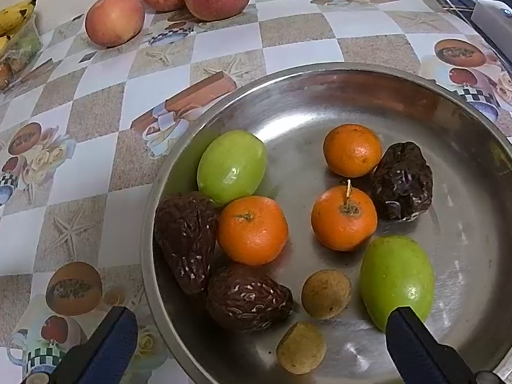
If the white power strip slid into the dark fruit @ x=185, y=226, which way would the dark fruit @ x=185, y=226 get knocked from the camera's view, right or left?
Left.
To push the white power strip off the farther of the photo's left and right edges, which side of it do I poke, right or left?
Right.
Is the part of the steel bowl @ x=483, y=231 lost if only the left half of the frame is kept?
Yes.
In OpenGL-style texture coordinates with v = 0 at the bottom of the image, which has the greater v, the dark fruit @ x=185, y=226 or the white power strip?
The white power strip.
